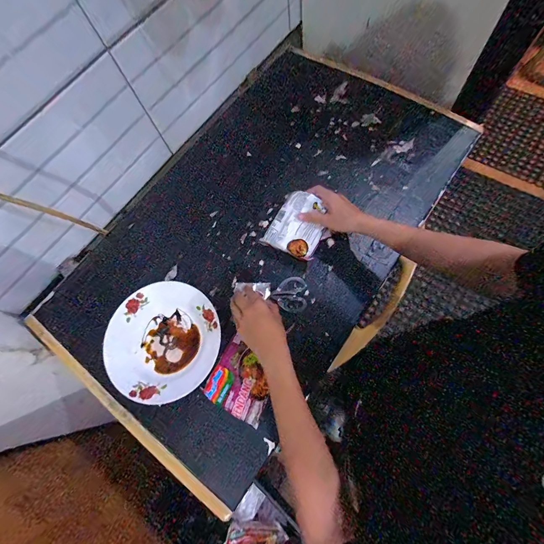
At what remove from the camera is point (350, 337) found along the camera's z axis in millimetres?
526

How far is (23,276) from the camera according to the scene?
1.970 ft

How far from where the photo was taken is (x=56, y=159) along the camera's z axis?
0.522m

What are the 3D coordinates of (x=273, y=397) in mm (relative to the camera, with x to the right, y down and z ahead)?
(3, 171, 389)

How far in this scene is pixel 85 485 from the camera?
85.1cm

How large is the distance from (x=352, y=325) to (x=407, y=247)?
170 mm

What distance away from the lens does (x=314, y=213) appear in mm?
530

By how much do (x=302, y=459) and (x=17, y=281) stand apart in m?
0.659

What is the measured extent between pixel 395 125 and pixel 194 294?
574 millimetres

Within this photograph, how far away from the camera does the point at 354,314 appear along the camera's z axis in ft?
1.757

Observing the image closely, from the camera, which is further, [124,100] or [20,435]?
[20,435]

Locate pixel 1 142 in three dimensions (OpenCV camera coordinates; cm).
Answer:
(-41.9, -20.1, 44.1)

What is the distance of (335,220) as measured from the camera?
50.8 cm

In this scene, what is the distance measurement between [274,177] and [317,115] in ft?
0.642

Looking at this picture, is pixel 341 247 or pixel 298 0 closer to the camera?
pixel 341 247

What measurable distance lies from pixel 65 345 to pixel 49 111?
42.0 cm

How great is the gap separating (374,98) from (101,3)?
56.0 centimetres

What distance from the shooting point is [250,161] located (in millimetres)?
636

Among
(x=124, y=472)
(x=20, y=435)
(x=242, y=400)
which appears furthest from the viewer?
(x=124, y=472)

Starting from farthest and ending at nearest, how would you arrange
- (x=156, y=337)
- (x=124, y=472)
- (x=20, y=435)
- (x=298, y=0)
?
1. (x=124, y=472)
2. (x=298, y=0)
3. (x=20, y=435)
4. (x=156, y=337)

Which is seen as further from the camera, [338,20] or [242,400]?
[338,20]

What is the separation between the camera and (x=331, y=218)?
51.2 centimetres

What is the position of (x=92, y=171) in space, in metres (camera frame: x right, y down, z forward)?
(-0.369, -0.207, 0.586)
